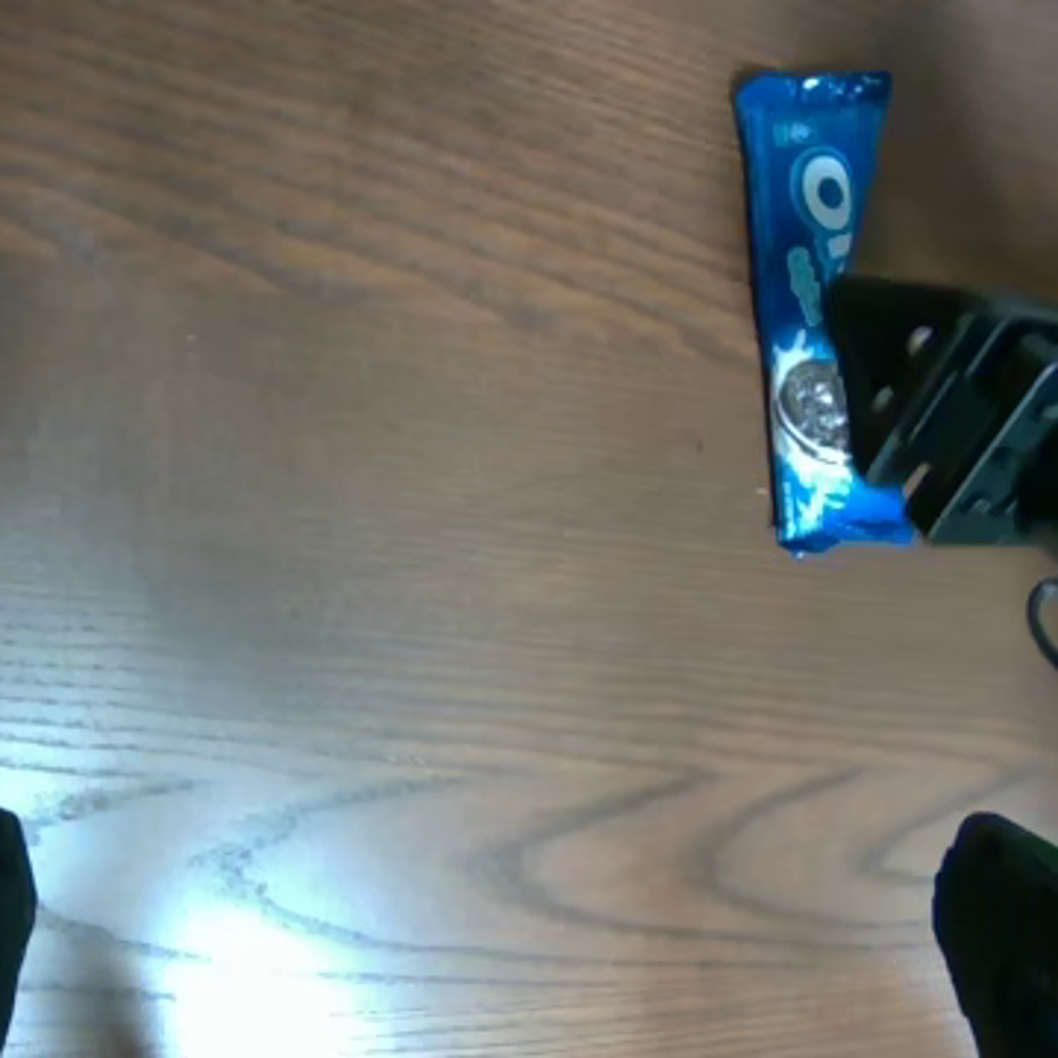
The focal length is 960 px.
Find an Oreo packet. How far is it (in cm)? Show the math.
Pixel: (806, 116)
Endpoints: (811, 77), (835, 541)
Apparent size = sqrt((835 - 811)^2 + (541 - 77)^2) = 465 px
Physical size ≈ 19.5 cm
Distance from the camera = focal length * physical size / apparent size = 960 * 19.5 / 465 = 40.3 cm
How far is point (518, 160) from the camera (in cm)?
37.0
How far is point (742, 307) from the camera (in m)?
0.41
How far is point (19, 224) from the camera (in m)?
0.32
